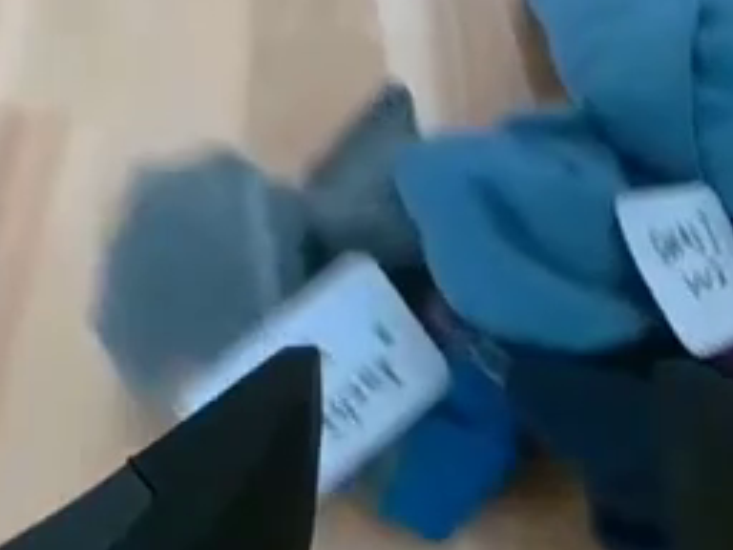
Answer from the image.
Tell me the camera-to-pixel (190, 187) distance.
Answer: roughly 199 millimeters
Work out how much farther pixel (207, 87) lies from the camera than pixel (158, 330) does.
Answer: roughly 105 millimeters
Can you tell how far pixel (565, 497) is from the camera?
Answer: roughly 213 millimeters
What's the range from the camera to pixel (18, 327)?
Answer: roughly 247 millimeters
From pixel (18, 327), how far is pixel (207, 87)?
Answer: roughly 98 millimeters
